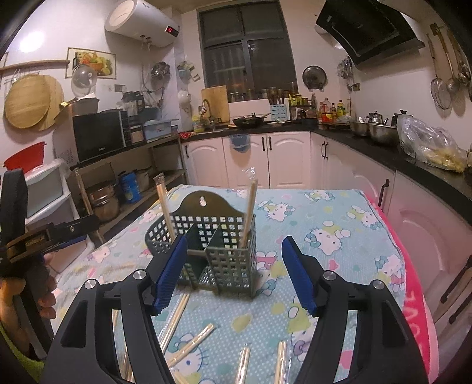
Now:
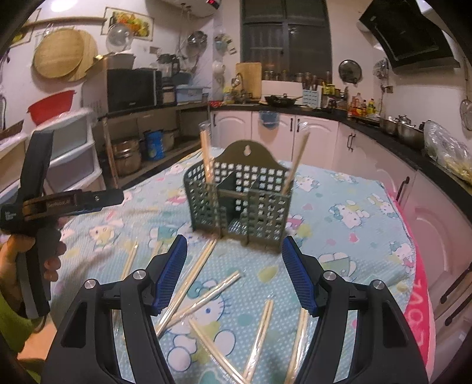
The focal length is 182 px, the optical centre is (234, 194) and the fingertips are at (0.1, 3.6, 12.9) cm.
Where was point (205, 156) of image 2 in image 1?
[165, 211]
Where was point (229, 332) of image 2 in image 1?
[210, 380]
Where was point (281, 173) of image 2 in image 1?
[241, 220]
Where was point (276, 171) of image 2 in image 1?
[236, 218]
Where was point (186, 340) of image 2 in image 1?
out of view
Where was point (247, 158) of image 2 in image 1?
[204, 208]
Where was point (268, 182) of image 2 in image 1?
[230, 229]
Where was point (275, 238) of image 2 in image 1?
[245, 286]
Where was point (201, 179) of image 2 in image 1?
[164, 235]
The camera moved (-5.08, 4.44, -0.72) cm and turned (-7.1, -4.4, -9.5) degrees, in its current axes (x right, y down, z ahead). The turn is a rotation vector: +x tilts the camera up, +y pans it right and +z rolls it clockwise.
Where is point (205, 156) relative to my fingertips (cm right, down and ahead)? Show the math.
Same point in image 1: (165, 211)
Lens distortion: too large to triangulate
Estimated depth ≈ 34.0 cm
Right of the camera = (x - centre x) · depth / focal length = (205 - 234) · 34.0 / 182 = -5.4 cm
Down from the camera = (y - centre y) · depth / focal length = (156 - 194) · 34.0 / 182 = -7.1 cm
From the fingertips = (right, down, depth) - fingertips = (-5.4, -7.1, 34.0) - (0.1, 3.6, 12.9) = (-5.5, -10.7, 21.1) cm
Is that point where the fingertips would close? no
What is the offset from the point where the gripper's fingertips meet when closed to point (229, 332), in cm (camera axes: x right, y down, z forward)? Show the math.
Same point in image 1: (210, 380)
Lens distortion: too large to triangulate
Estimated depth ≈ 17.3 cm
Right of the camera ≈ -0.6 cm
Down from the camera ≈ 16.7 cm
From the fingertips = (right, down, depth) - fingertips = (-0.6, 16.7, 17.3) - (0.1, 3.6, 12.9) = (-0.7, 13.1, 4.4) cm
Is that point where the fingertips would close? no
